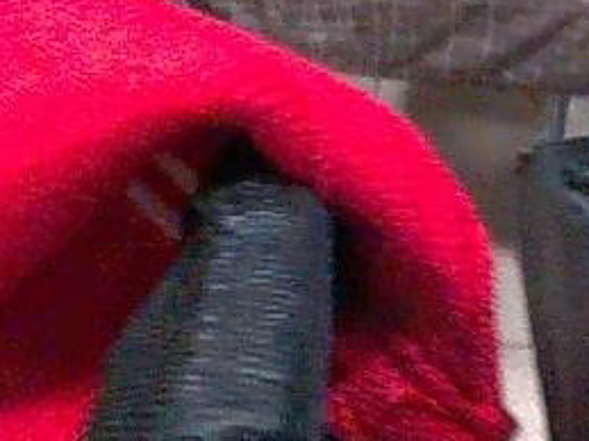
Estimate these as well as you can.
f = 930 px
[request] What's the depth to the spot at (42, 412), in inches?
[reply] approx. 4.2 inches
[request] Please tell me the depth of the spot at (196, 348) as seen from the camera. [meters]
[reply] approx. 0.067 meters
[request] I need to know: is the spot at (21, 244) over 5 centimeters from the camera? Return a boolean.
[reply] true
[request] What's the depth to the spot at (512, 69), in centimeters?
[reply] approx. 69.0 centimeters
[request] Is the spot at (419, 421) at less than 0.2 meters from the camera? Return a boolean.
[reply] true
